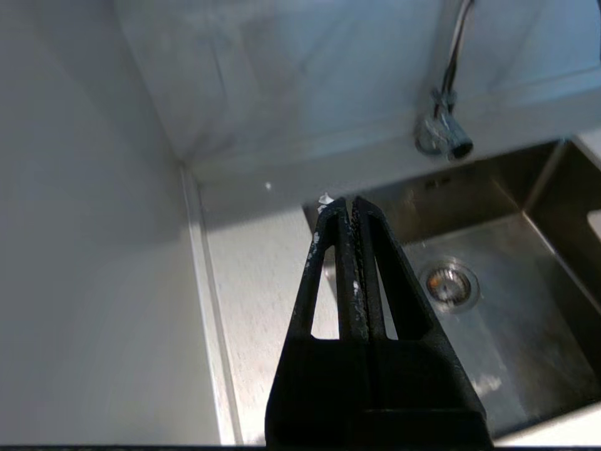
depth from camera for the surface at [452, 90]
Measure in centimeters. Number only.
62.8
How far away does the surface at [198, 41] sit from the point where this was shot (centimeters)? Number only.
53.3
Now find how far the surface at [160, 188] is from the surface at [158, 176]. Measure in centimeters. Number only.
1.5
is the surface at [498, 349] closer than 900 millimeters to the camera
Yes.
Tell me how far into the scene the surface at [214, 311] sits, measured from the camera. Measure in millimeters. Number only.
528
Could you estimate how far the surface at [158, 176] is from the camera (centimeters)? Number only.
50.9
